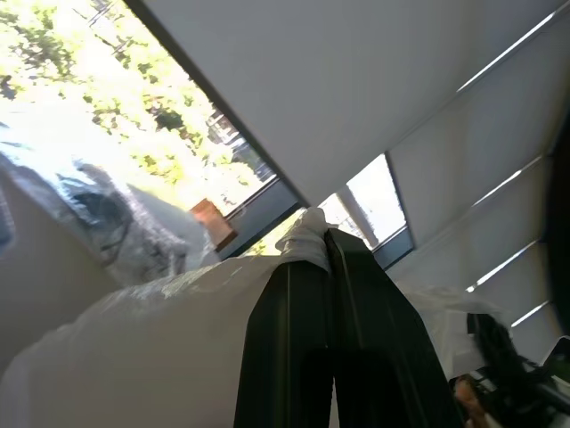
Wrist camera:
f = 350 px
<question>Estimate the extra distance from the camera to the surface at 256,50 compared with the surface at 17,242.</question>
<answer>410 mm.</answer>
<question>is the surface at 396,289 closer than 30 mm to the camera</question>
<answer>No.</answer>
<question>Say the depth of the surface at 329,261.</question>
<answer>84 mm.</answer>
<question>For my depth test, please say which of the surface at 389,318 and the surface at 61,226 is the farther object.</question>
<answer>The surface at 61,226.</answer>
<question>Depth to the surface at 341,242, please.</question>
<answer>86 mm.</answer>
